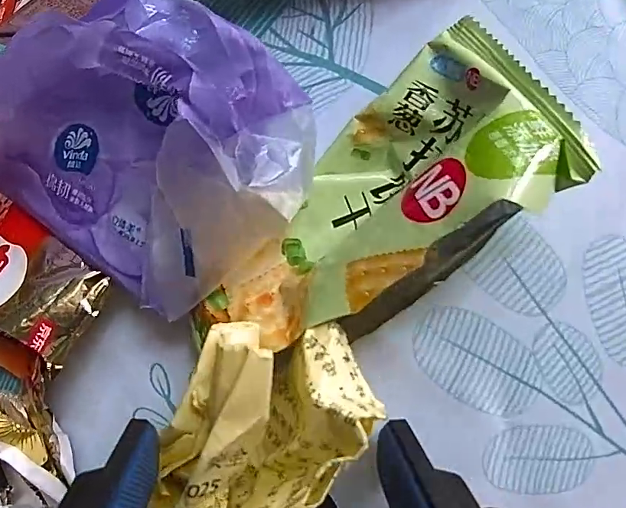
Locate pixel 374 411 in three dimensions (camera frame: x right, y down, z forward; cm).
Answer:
(1.5, 3.7, 10.7)

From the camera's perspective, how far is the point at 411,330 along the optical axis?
0.13 m

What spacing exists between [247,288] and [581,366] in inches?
3.72

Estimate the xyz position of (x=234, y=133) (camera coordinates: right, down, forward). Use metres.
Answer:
(-0.018, -0.029, 0.110)

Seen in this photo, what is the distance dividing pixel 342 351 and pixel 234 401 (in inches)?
1.16

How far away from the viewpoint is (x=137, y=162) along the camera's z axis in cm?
14.1

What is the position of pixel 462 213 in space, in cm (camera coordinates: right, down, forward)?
(3.4, -1.0, 10.3)

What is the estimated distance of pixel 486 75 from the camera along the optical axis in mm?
110

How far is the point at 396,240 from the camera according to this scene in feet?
0.36

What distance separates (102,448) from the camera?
0.16m

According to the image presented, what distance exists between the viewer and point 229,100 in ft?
0.36

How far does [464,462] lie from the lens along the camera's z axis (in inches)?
4.55

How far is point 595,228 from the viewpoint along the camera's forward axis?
11.3 centimetres

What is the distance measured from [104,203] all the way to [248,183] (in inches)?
2.69

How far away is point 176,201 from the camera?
0.12 m

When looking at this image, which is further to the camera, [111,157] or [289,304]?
[111,157]

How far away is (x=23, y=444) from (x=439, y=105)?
188 millimetres

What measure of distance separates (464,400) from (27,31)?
0.18 meters

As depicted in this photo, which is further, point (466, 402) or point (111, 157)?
point (111, 157)

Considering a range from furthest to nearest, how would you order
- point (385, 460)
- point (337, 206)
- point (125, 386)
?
point (125, 386)
point (337, 206)
point (385, 460)

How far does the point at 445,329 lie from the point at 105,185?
0.389 ft

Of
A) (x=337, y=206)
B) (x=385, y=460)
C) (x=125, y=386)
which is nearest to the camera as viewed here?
(x=385, y=460)
